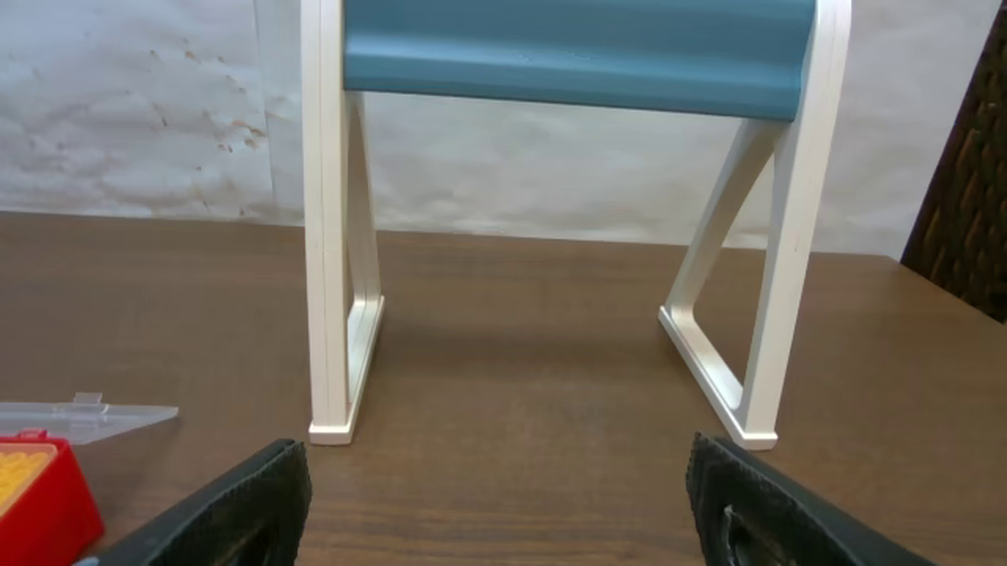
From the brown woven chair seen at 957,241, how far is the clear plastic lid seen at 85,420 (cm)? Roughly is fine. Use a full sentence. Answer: Measured point to point, the brown woven chair seen at 957,241 and the clear plastic lid seen at 85,420 are 99 centimeters apart.
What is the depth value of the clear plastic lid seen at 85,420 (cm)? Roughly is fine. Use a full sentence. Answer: The picture puts the clear plastic lid seen at 85,420 at a depth of 32 centimeters.
